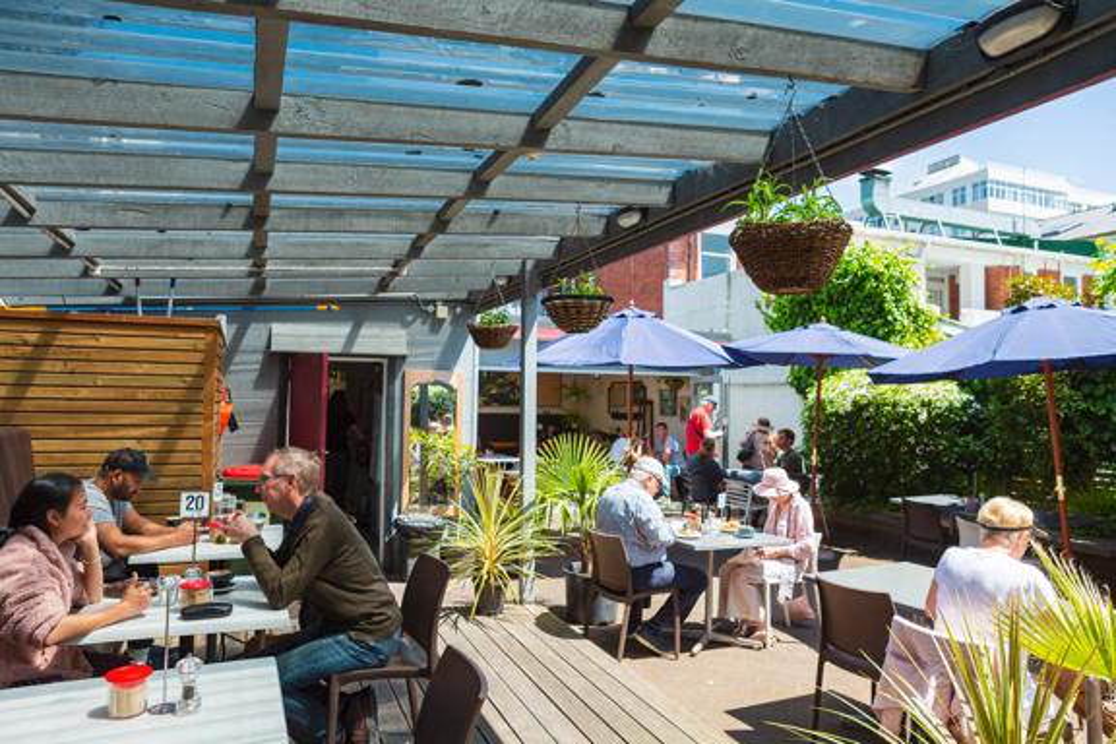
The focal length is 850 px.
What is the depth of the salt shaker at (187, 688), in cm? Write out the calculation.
Opposite edges: (189, 654), (189, 714)
Real size: about 17.3 cm
Size in pixels = 714 - 654 = 60 px
Depth = focal length * real size / size in pixels = 850 * 17.3 / 60 = 245.1 cm
